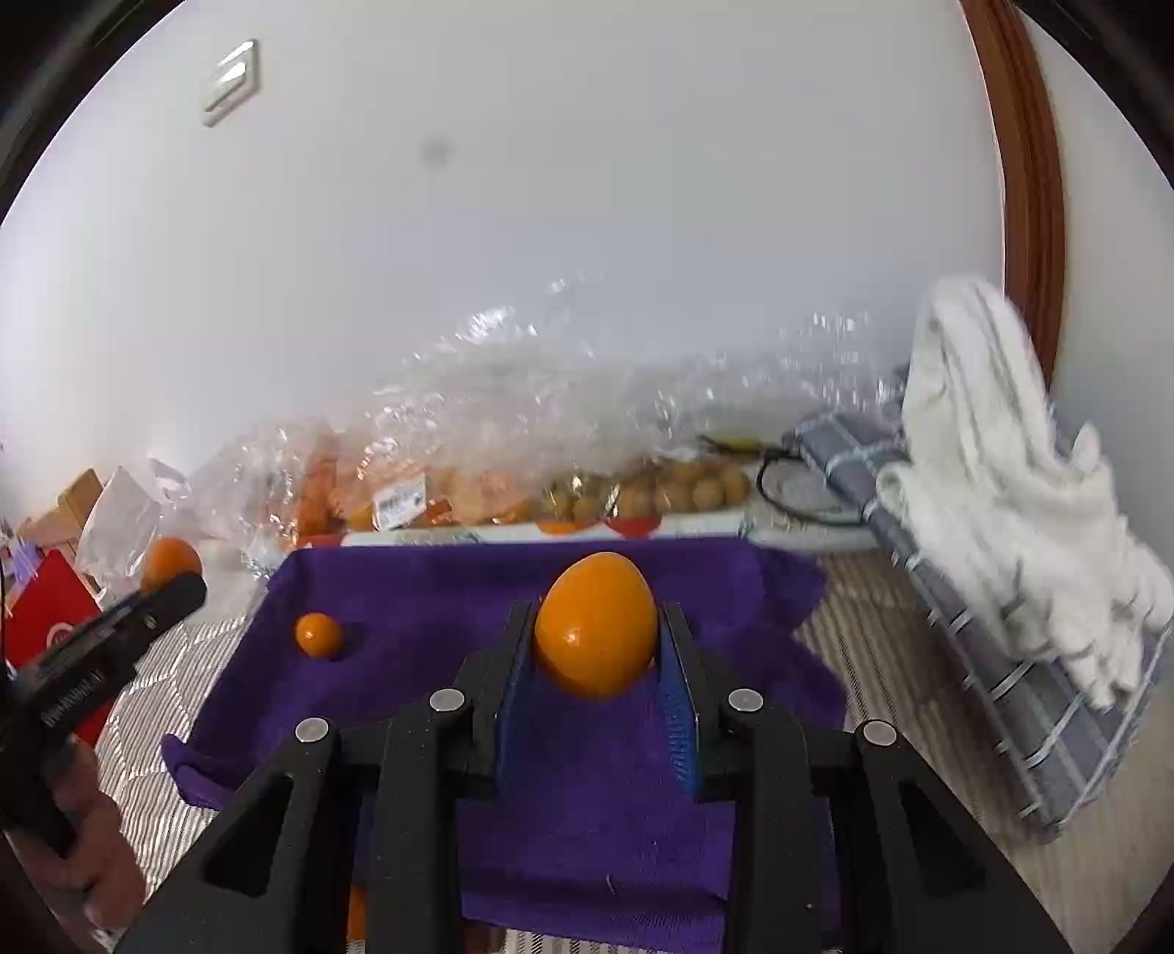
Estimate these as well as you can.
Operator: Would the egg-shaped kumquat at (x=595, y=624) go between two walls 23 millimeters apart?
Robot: No.
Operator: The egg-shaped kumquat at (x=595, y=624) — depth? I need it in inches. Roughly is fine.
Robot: 4 inches.
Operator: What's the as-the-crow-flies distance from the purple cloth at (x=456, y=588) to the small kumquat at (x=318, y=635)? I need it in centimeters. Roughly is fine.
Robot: 10 centimeters.
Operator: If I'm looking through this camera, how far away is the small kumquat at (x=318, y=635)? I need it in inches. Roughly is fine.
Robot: 10 inches.
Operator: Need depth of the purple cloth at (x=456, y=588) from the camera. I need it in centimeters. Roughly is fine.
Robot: 29 centimeters.
